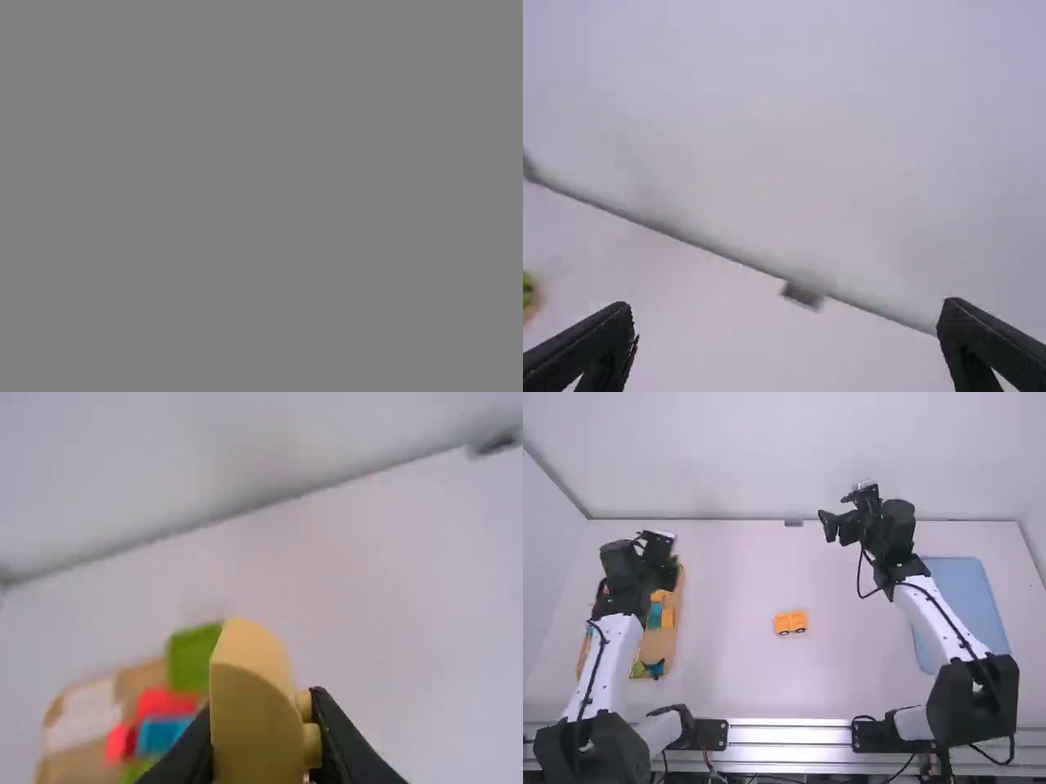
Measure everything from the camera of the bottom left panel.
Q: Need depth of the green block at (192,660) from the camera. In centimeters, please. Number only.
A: 33.2
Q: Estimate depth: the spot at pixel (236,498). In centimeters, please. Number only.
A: 46.1
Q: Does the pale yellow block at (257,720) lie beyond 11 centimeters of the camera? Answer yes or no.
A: no
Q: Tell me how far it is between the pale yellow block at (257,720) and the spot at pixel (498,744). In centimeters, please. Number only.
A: 30.2
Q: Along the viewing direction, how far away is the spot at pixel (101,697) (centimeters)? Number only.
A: 36.3
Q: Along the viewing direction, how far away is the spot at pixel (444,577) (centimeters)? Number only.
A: 35.4
